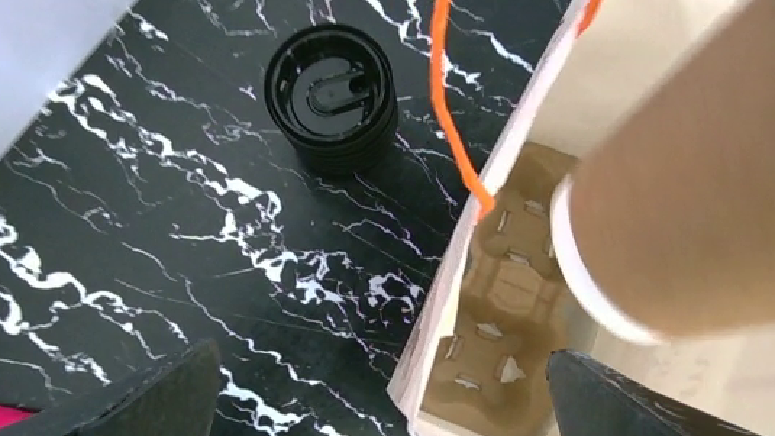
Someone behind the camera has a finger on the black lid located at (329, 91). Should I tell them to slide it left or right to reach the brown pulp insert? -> right
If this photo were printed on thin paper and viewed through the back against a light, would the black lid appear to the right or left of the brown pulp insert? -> right
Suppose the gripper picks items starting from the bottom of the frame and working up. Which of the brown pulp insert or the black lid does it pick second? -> the black lid
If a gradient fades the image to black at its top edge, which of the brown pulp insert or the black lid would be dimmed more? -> the black lid
